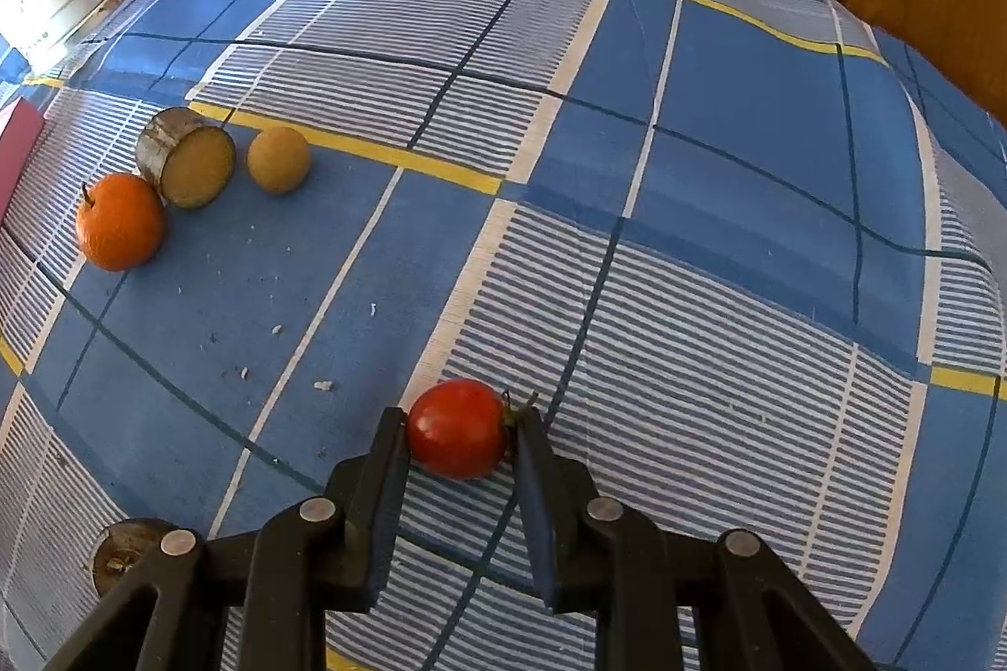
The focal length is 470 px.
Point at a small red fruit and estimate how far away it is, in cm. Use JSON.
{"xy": [458, 429], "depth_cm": 10.7}
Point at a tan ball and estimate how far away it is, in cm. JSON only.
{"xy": [279, 159], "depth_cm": 15.0}
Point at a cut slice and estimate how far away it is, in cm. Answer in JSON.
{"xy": [190, 159], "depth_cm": 14.5}
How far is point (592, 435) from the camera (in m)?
0.119
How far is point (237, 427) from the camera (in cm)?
13.0
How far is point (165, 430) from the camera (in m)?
0.132
